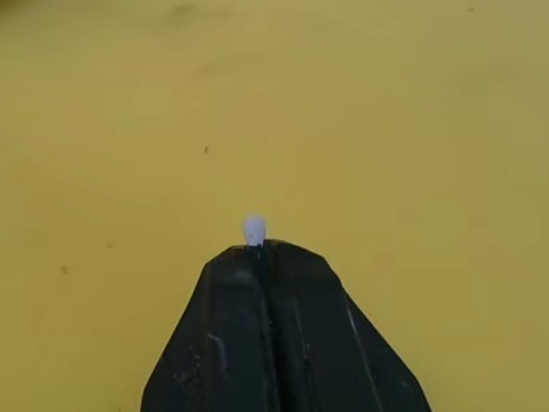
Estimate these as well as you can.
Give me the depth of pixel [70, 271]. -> 11.8 cm
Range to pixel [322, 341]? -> 6.9 cm
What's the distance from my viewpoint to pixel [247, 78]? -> 17.3 cm
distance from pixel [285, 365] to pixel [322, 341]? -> 0.6 cm
